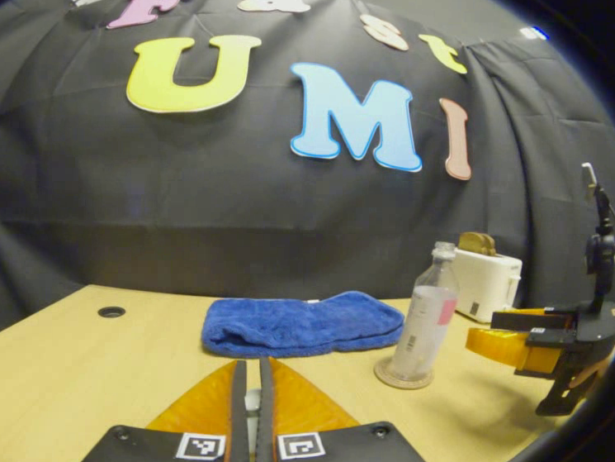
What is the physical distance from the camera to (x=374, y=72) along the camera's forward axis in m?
0.66

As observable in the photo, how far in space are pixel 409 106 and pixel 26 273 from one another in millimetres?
1201

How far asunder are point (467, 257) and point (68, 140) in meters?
1.01

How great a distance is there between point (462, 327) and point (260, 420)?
56.7 cm

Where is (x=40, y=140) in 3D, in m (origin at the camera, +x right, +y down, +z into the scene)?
(-0.638, -0.286, 0.364)

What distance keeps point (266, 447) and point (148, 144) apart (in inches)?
24.65

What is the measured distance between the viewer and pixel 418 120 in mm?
681

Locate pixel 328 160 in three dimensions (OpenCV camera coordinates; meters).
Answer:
(0.055, -0.190, 0.617)

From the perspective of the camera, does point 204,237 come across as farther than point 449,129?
No

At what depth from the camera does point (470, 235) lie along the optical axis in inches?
22.99

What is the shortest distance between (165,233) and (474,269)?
2.346 ft

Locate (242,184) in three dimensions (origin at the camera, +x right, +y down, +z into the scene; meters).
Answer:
(-0.140, -0.117, 0.559)

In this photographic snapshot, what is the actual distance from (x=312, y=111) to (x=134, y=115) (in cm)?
43.2

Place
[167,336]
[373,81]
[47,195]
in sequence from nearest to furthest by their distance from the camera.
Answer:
1. [167,336]
2. [47,195]
3. [373,81]

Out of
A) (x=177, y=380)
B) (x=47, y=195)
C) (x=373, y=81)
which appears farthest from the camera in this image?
(x=373, y=81)

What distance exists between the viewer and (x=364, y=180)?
0.65 metres

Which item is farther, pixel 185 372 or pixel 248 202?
pixel 248 202

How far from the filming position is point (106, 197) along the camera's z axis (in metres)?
0.46

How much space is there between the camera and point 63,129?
392mm

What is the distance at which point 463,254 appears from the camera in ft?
1.89

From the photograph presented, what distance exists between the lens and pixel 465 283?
0.55m

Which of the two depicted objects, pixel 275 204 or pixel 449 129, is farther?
pixel 449 129

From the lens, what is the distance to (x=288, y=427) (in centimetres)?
6.8
